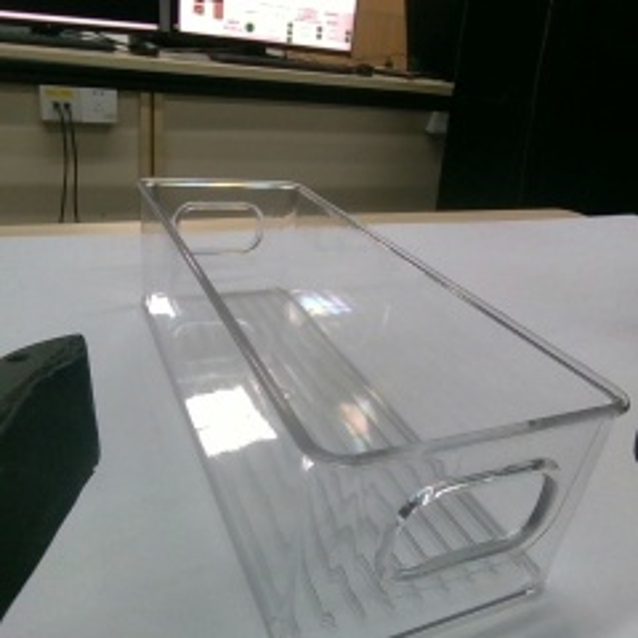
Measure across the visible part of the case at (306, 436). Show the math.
Real size ~ 13.4 cm
Edges: (236, 548), (419, 261)
Apparent size = sqrt((419 - 236)**2 + (548 - 261)**2) = 340 px
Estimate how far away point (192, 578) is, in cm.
18.4
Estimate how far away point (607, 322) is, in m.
0.40
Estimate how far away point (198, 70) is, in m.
1.14
